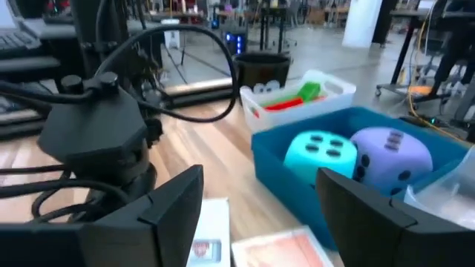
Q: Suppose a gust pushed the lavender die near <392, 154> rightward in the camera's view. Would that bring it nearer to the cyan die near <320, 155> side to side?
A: no
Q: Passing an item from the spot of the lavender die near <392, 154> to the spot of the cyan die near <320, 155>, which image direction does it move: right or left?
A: left
